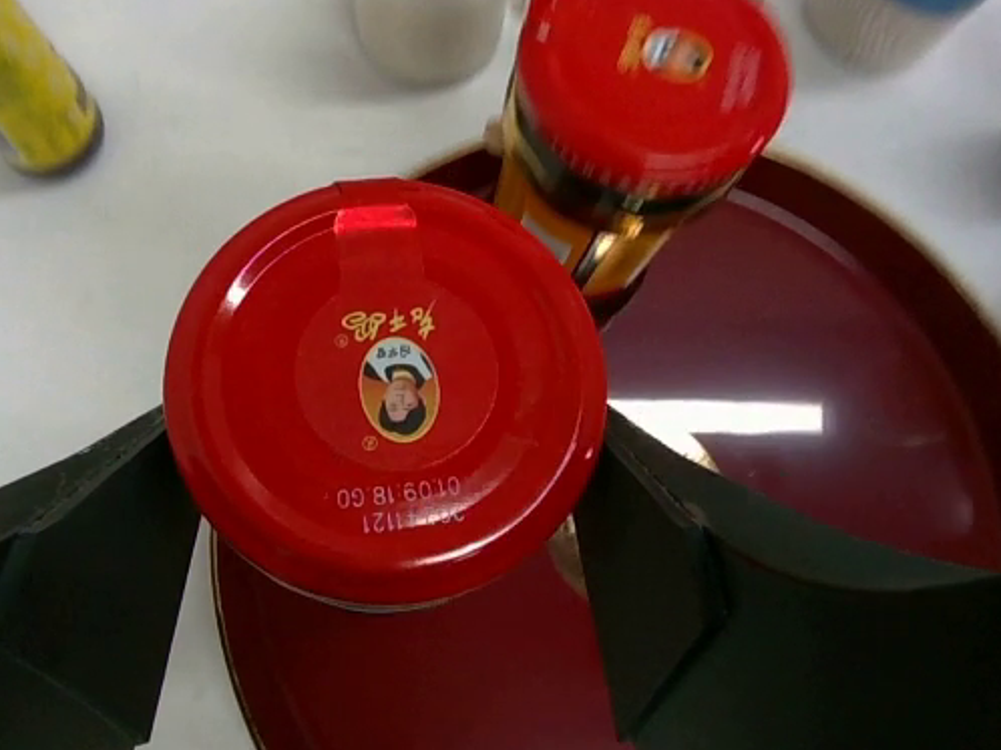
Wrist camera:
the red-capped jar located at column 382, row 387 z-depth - 5 inches
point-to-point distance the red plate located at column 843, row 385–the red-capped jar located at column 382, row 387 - 10 inches
